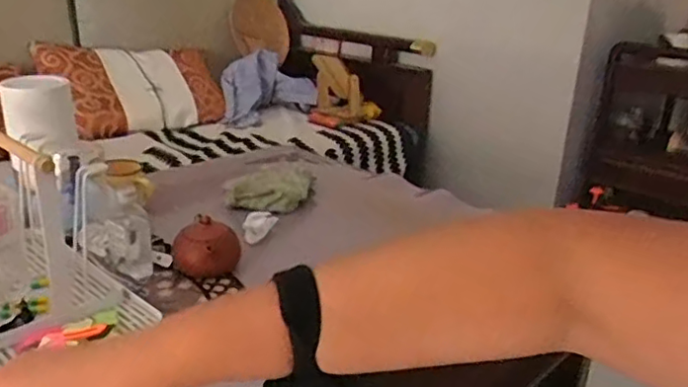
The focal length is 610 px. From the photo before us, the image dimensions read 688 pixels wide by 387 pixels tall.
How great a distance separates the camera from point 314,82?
6.434 feet

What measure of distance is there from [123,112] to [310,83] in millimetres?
589

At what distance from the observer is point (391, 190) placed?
1120 millimetres

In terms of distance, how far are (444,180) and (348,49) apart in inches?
24.90

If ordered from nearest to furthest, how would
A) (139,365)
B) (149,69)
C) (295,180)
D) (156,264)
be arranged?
(139,365)
(156,264)
(295,180)
(149,69)

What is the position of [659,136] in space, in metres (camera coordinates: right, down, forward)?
(1.028, -0.185, 1.981)

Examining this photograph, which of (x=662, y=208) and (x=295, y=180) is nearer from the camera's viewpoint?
(x=295, y=180)

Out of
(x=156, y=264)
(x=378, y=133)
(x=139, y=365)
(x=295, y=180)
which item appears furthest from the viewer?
(x=378, y=133)

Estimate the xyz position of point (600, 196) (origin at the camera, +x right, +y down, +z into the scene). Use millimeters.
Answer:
(755, 10, 1792)

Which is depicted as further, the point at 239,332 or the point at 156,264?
the point at 156,264

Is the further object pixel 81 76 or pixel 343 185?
pixel 81 76

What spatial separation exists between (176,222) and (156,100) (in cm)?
74.4

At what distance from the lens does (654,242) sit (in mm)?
314

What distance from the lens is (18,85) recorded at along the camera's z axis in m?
0.81

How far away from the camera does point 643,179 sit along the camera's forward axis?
1.75 meters

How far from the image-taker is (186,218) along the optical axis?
113.8cm

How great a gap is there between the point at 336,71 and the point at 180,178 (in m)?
0.79

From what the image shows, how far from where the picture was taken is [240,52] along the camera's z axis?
212.4 cm

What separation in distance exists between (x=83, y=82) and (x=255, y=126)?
1.617 ft

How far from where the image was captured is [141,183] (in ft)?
3.18

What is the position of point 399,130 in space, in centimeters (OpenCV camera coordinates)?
(18.5, -20.7, 201.1)

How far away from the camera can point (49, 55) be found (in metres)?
1.60

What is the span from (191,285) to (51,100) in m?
0.33
